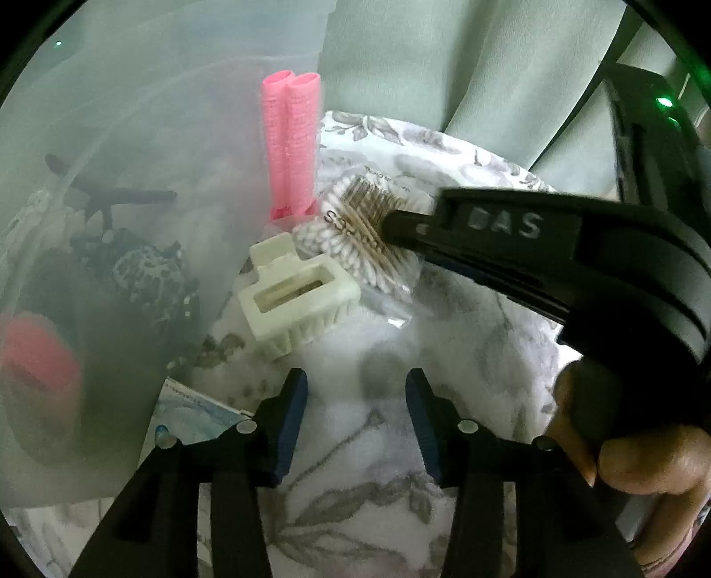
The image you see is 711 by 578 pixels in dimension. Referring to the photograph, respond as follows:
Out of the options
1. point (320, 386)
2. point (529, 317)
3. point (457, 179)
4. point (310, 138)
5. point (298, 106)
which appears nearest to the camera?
point (298, 106)

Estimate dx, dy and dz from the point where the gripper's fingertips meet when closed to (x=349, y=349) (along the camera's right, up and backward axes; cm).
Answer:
(-0.3, 1.2, -1.1)

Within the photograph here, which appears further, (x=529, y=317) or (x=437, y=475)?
(x=529, y=317)

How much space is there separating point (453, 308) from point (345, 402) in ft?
0.281

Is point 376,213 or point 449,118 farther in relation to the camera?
point 449,118

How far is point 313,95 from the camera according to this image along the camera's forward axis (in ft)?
0.292

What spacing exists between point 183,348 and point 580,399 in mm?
166

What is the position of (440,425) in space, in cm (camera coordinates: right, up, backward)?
(2.9, -4.1, -8.3)

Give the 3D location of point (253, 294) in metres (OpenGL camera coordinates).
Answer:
(-0.050, 0.005, -0.128)

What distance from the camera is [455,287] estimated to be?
0.169 meters

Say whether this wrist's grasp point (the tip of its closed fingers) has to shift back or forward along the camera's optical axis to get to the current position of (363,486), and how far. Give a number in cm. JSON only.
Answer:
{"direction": "back", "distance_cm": 2.1}

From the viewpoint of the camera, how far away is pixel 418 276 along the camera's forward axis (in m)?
0.168

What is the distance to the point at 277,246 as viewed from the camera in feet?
0.471

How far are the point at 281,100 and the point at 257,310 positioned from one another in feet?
0.314

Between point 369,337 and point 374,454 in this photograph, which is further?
point 369,337

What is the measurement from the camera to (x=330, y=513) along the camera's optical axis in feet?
0.332

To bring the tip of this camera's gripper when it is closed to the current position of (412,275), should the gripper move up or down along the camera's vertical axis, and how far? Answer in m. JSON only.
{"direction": "up", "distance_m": 0.052}

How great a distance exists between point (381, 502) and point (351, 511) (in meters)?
0.015

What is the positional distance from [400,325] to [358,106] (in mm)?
247

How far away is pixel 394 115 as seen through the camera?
9.66 inches

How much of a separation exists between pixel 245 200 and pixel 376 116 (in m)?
0.215

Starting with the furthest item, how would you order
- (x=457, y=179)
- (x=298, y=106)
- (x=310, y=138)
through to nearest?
(x=457, y=179)
(x=310, y=138)
(x=298, y=106)

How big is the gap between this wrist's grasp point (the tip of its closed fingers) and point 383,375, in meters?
0.016

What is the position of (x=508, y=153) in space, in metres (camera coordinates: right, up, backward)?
(0.175, 0.173, -0.241)

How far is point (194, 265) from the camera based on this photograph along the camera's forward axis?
0.330ft

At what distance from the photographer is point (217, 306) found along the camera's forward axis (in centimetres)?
13.7

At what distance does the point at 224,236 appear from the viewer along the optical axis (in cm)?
11.7
